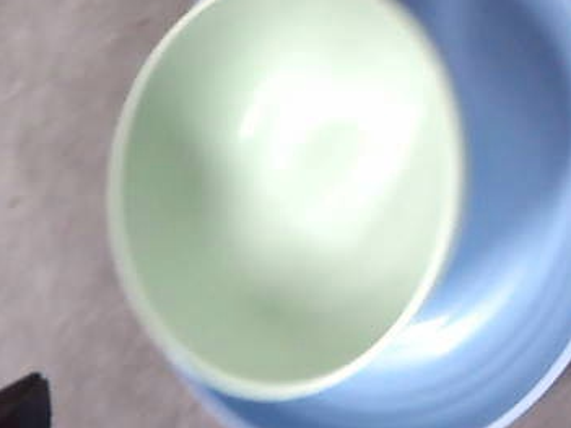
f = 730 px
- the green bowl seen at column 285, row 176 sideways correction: 14 mm left
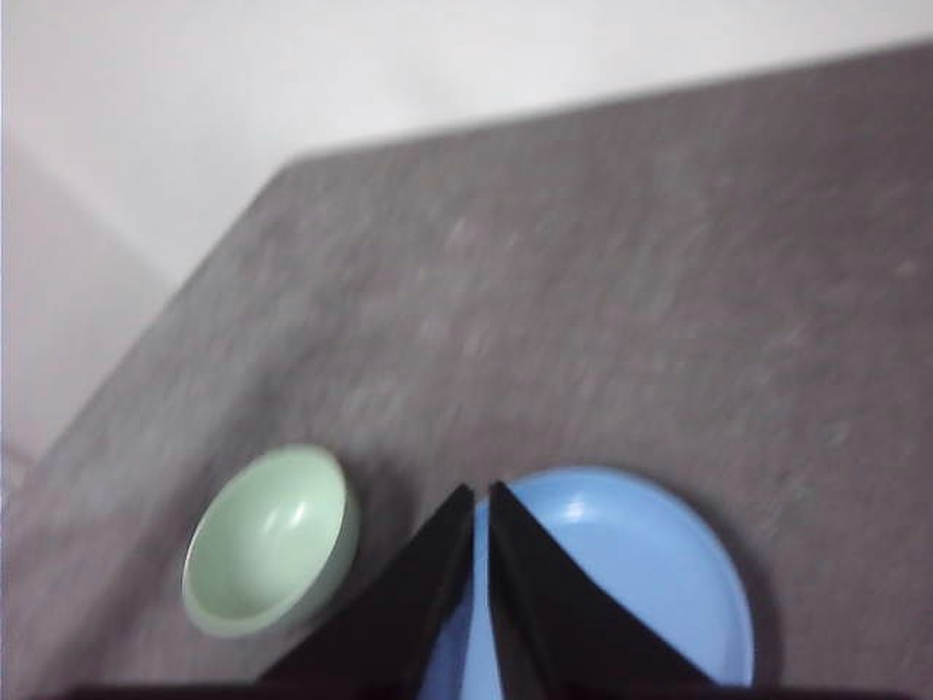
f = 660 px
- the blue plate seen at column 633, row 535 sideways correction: 93 mm right
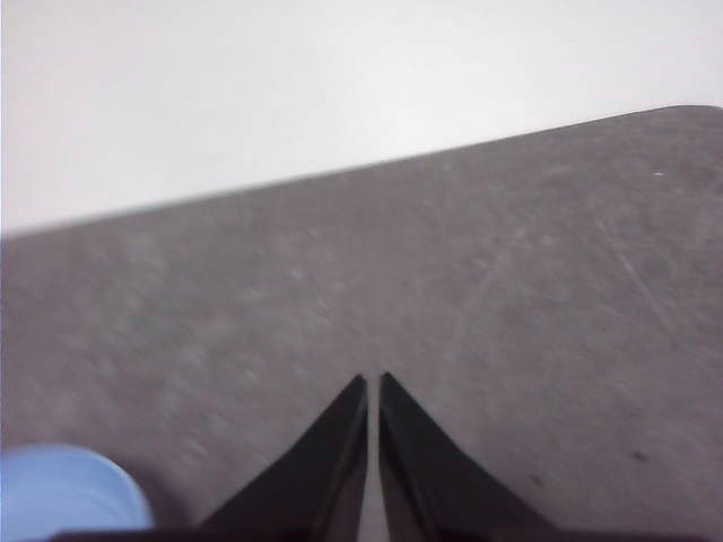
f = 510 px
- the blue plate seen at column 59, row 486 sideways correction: 172 mm left
